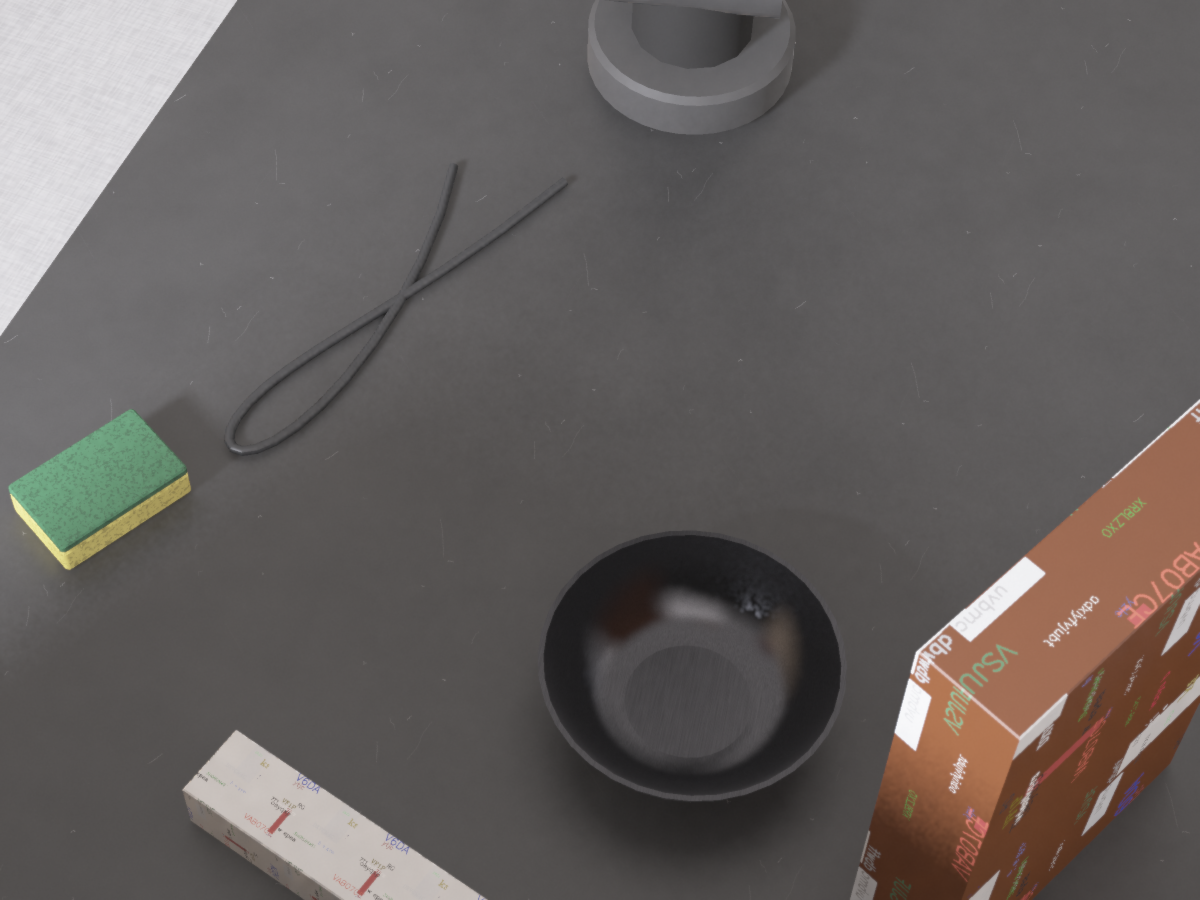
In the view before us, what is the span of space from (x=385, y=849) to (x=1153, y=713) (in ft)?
1.270

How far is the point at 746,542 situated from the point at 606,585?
8.0 cm

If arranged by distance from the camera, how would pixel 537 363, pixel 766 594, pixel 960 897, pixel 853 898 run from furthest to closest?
pixel 537 363, pixel 766 594, pixel 853 898, pixel 960 897

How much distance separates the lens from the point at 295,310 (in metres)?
1.435

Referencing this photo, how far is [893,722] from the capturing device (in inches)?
50.58

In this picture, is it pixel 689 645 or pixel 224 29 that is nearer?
pixel 689 645

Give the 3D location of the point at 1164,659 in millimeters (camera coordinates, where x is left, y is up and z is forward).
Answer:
(-256, -95, 1070)

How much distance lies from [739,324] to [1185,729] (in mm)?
372

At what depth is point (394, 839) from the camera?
1198mm

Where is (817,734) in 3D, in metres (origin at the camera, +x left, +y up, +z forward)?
(-0.114, -0.149, 1.233)

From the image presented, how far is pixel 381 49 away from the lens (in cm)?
156.0

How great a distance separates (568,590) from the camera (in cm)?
127.2

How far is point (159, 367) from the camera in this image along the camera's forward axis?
1.409 meters

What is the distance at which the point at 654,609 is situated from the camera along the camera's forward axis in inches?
51.42

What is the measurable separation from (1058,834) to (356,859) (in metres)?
0.350

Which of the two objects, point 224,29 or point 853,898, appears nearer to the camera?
point 853,898

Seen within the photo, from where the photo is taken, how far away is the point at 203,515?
1350 millimetres
